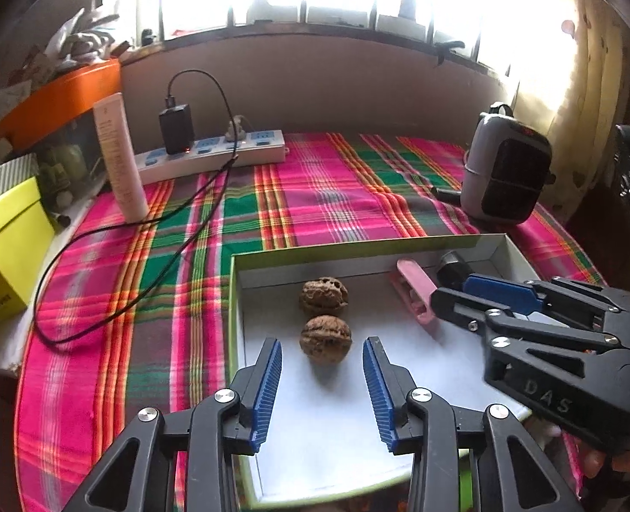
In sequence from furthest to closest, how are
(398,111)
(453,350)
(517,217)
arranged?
(398,111) → (517,217) → (453,350)

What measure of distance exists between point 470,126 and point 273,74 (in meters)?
0.48

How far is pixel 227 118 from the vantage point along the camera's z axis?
454mm

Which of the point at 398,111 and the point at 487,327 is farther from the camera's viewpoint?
the point at 398,111

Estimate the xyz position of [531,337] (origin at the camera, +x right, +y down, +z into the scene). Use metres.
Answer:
(0.088, 0.031, 0.078)

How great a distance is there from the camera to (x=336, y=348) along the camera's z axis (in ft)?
0.46

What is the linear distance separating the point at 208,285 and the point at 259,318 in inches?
2.07

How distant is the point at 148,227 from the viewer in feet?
0.80

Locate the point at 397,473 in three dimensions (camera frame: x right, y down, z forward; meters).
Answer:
(0.044, 0.117, 0.102)

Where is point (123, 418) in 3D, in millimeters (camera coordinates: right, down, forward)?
(-125, 101, 113)

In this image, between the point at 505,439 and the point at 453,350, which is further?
the point at 453,350

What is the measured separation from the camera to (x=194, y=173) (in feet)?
1.07

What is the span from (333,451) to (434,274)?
0.16 m

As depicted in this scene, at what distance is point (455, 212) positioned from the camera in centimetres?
28.2

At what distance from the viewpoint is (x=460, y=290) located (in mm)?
174

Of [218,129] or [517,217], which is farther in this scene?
[218,129]

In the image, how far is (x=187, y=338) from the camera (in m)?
0.16

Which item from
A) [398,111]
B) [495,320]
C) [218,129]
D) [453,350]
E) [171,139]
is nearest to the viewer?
[495,320]

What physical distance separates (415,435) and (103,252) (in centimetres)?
30.3

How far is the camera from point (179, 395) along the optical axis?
132 mm

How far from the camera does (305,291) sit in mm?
164

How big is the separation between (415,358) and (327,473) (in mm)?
92

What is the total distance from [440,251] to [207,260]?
0.20m
